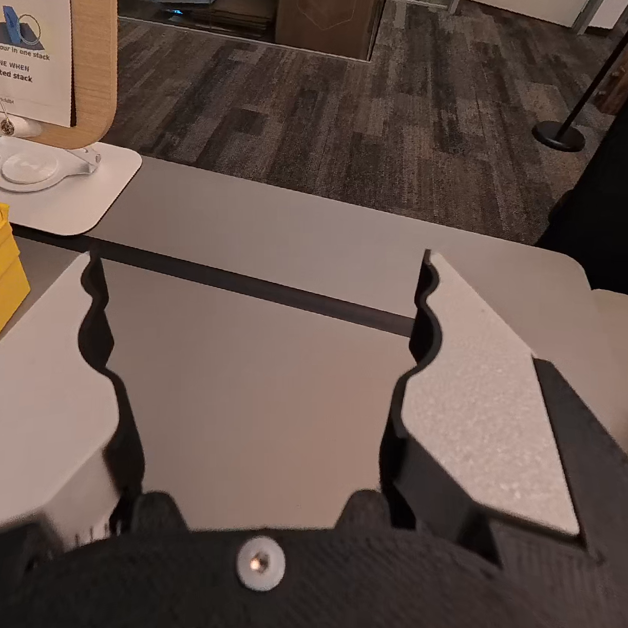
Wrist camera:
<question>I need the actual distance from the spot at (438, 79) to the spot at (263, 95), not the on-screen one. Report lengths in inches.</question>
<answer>42.9</answer>
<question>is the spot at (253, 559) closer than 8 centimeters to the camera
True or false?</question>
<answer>True.</answer>
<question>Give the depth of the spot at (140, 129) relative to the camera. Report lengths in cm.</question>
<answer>169.1</answer>
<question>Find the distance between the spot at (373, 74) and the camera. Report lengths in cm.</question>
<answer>233.1</answer>
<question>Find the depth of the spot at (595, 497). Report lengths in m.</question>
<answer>0.069</answer>
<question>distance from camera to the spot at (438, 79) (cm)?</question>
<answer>240.5</answer>
